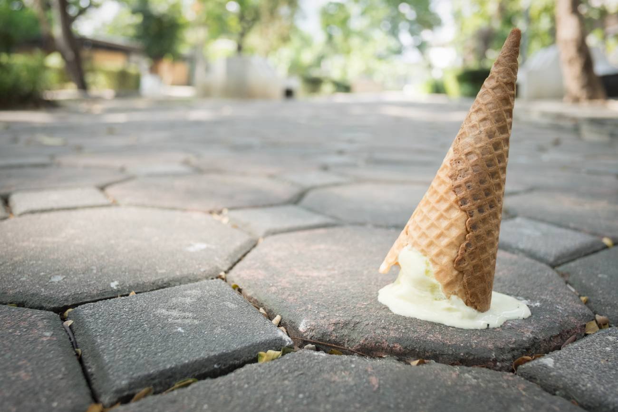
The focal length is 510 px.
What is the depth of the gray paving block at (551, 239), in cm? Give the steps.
Edge pixels: (502, 221), (604, 247)
True span ≈ 8.7 cm
Span in the image = √((604 - 502)² + (247 - 221)²) = 105 px
Depth = focal length · true span / span in the image = 510 · 8.7 / 105 = 42.3 cm
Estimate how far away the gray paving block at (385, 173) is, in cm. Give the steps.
Edge pixels: (332, 169), (436, 172)
True span ≈ 15.6 cm
Span in the image = √((436 - 332)² + (172 - 169)²) = 104 px
Depth = focal length · true span / span in the image = 510 · 15.6 / 104 = 76.5 cm
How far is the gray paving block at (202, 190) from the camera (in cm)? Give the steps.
Edge pixels: (105, 191), (300, 191)
True span ≈ 22.2 cm
Span in the image = 300 - 105 = 195 px
Depth = focal length · true span / span in the image = 510 · 22.2 / 195 = 58.1 cm
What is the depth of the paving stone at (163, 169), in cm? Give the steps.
Edge pixels: (125, 170), (190, 167)
True span ≈ 9.2 cm
Span in the image = √((190 - 125)² + (170 - 167)²) = 65 px
Depth = focal length · true span / span in the image = 510 · 9.2 / 65 = 72.2 cm
